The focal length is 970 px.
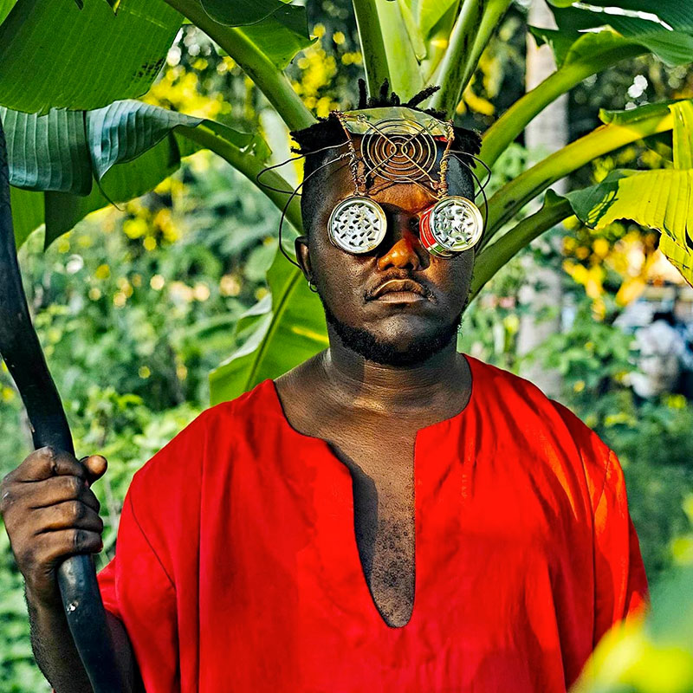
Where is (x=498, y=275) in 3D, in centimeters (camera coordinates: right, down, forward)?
(71, -33, 452)

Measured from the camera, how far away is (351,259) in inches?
79.1

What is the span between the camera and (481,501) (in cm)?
200

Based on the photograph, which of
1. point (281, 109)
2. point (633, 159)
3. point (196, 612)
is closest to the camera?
point (196, 612)

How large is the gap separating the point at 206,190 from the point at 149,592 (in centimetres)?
606

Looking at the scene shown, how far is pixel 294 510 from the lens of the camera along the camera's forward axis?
1.97m

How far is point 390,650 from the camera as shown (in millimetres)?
1832

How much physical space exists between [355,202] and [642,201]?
2.17ft

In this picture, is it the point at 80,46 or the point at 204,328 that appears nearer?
the point at 80,46

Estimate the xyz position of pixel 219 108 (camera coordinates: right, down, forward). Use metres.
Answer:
(-0.89, -1.67, 6.85)

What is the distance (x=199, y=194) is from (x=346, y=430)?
5998 mm

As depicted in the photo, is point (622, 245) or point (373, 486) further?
point (622, 245)

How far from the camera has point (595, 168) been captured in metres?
6.12

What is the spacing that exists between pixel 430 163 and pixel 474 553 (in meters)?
0.82

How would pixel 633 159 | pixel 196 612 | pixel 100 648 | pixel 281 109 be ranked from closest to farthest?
1. pixel 100 648
2. pixel 196 612
3. pixel 281 109
4. pixel 633 159

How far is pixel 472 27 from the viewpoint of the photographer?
2566mm

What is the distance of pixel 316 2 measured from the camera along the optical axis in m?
5.95

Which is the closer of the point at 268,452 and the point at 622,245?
the point at 268,452

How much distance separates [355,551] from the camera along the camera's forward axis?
1.91m

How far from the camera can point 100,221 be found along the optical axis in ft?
22.7

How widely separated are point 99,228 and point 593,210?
5097mm

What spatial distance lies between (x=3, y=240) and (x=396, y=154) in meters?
0.99

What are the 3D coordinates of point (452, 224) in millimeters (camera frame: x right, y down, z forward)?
(214, -245, 1960)
